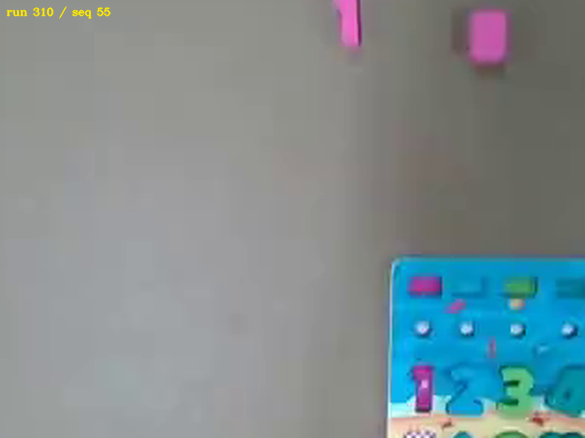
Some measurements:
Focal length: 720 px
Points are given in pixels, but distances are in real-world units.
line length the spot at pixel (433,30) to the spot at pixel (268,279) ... 21.4cm
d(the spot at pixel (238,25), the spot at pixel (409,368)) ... 28.0cm
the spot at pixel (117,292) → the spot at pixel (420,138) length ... 25.1cm
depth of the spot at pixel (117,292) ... 54.1cm
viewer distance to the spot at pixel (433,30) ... 52.0cm
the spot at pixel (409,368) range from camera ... 53.7cm
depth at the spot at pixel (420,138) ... 52.6cm
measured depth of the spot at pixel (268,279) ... 53.8cm
